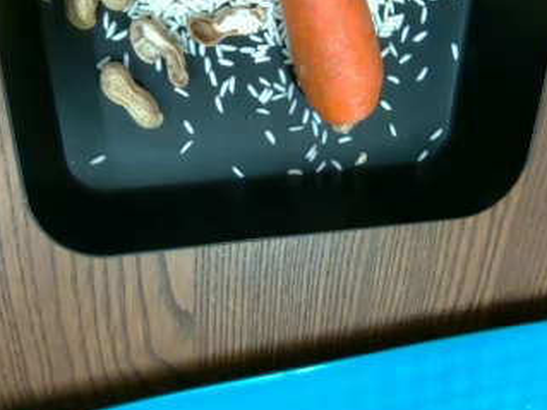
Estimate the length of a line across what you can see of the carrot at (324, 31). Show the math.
Actual size ~ 2.8 cm
Endpoints: (290, 38), (371, 22)
Size in the image = sqrt((371 - 290)**2 + (38 - 22)**2) = 83 px
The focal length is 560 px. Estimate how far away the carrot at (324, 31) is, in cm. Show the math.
Depth = focal length * actual size / size in the image = 560 * 2.8 / 83 = 18.9 cm
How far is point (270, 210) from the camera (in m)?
0.225
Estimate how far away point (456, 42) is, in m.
0.226
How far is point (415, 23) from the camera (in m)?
0.219
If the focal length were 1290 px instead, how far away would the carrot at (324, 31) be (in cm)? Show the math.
Depth = focal length * actual size / size in the image = 1290 * 2.8 / 83 = 43.5 cm
